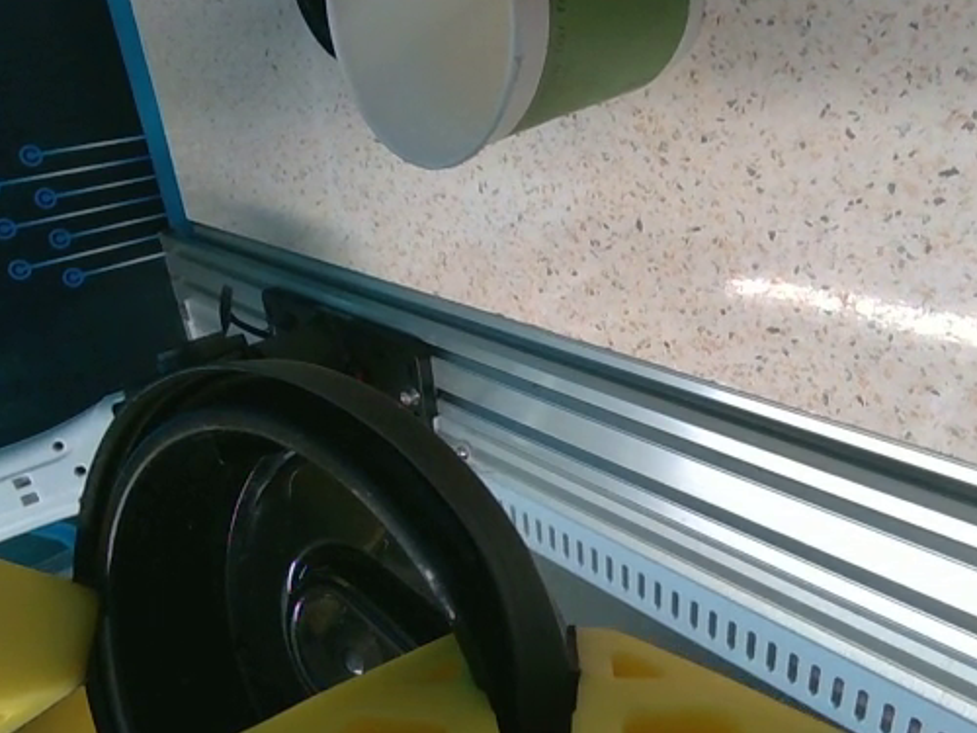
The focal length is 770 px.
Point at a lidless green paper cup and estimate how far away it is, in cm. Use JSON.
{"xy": [487, 24], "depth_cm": 20.6}
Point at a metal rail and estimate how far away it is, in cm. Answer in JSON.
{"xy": [946, 606], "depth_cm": 29.2}
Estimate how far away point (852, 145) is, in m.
0.254
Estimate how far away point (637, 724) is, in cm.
6.9
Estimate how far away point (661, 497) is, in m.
0.381
